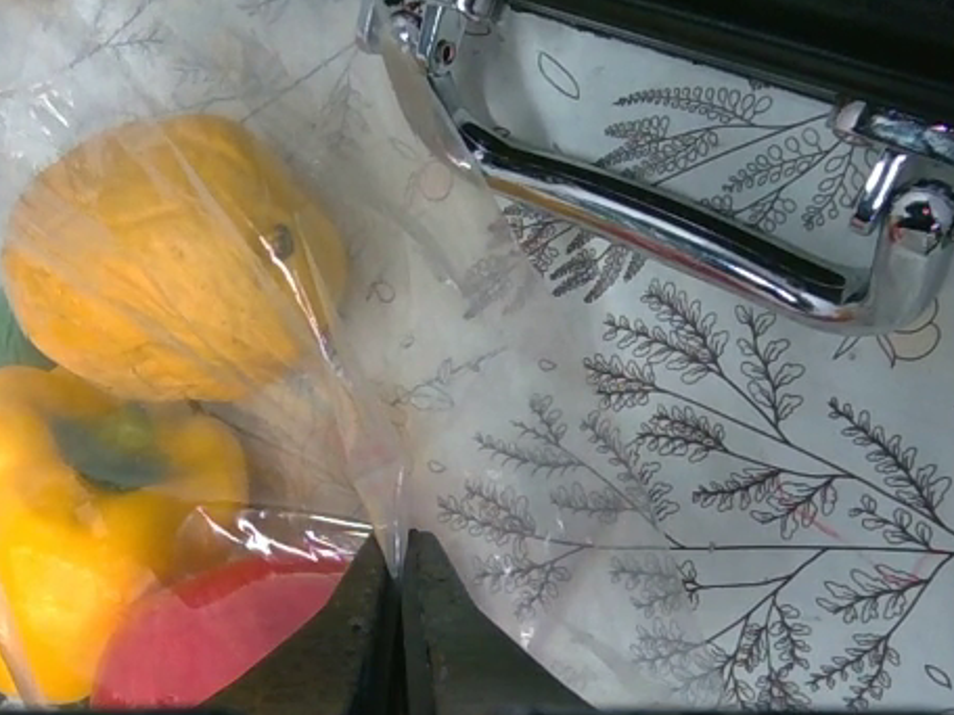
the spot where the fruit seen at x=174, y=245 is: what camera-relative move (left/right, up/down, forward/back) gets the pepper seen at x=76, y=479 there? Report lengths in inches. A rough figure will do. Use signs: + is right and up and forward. [1, 2, 0]
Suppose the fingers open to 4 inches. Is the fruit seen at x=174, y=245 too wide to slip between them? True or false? False.
